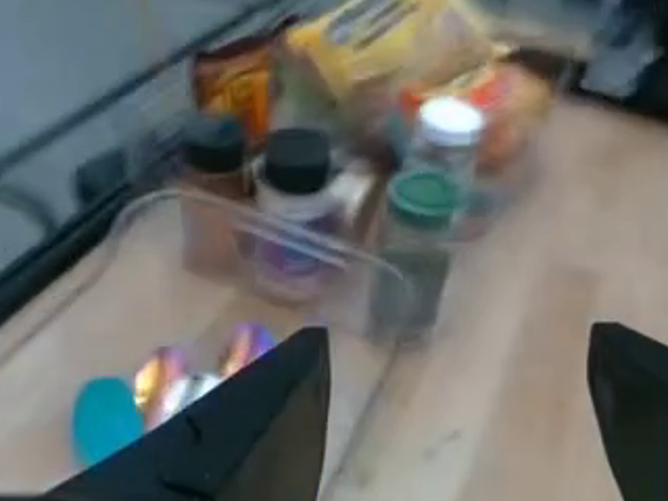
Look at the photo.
1. Range to the spot at (464,24)?
A. 56.2 centimetres
B. 26.5 centimetres
C. 251.9 centimetres
D. 119.0 centimetres
A
2. How far back from the lens is the spot at (86,19)?
A. 165.8 centimetres
B. 265.6 centimetres
B
3. I need the actual distance from the spot at (86,19) to the spot at (464,24), not the on-screen one.
A. 244.9 centimetres
B. 412.9 centimetres
A
4. How much extra depth does the spot at (595,255) have over the spot at (163,136)?
A. 6.0 centimetres
B. 8.7 centimetres
C. 4.1 centimetres
D. 2.8 centimetres
B
5. Depth reading at the spot at (554,149)?
A. 31.4 centimetres
B. 65.4 centimetres
C. 135.9 centimetres
D. 282.7 centimetres
B
6. How far away does the spot at (234,443) sit from the point where this was shot?
A. 6.9 centimetres
B. 3.9 centimetres
C. 2.2 centimetres
D. 1.3 centimetres
A
7. Tell me the distance from the viewpoint to the spot at (314,138).
A. 42.3 centimetres
B. 89.4 centimetres
C. 20.0 centimetres
D. 9.5 centimetres
A
